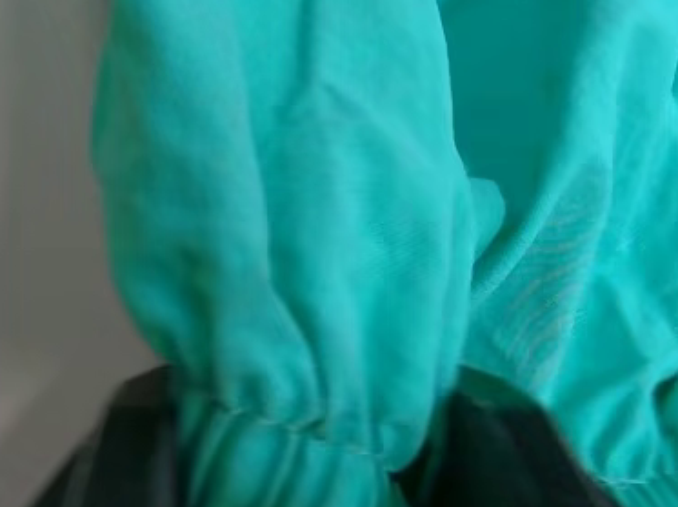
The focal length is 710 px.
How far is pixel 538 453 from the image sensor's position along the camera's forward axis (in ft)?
0.236

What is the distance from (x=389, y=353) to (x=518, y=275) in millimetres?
37

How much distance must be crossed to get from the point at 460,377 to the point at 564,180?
4.6 cm

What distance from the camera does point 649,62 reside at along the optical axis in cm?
14.0

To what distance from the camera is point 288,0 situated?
0.101 m

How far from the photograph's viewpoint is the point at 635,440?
113mm

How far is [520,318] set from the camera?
0.109 m

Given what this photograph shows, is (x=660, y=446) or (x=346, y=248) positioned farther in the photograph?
(x=660, y=446)

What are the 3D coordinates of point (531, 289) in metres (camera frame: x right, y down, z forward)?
(0.029, 0.006, 0.111)

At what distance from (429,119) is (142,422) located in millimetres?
57

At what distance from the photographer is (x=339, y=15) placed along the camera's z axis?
0.102m

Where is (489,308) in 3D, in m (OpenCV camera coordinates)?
(0.022, 0.008, 0.108)

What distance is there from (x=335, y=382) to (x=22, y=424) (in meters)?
0.044

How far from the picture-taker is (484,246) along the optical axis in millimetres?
108

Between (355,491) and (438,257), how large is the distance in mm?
30

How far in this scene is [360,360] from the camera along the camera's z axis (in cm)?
8.0

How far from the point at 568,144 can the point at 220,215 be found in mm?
65

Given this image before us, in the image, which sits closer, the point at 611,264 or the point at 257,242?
the point at 257,242

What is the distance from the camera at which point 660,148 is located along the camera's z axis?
0.138 m

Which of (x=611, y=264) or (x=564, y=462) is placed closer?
(x=564, y=462)

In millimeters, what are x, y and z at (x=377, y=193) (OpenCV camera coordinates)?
(4, -7, 89)
